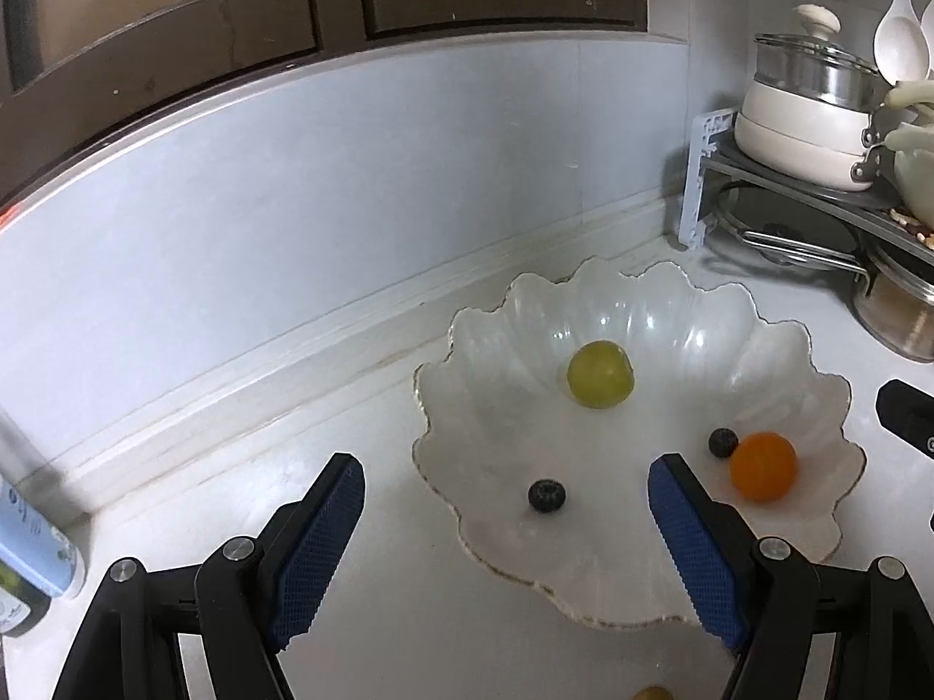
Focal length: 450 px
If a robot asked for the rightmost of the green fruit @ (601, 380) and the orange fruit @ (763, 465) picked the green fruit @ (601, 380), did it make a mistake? yes
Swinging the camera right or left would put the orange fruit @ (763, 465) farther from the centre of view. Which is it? left
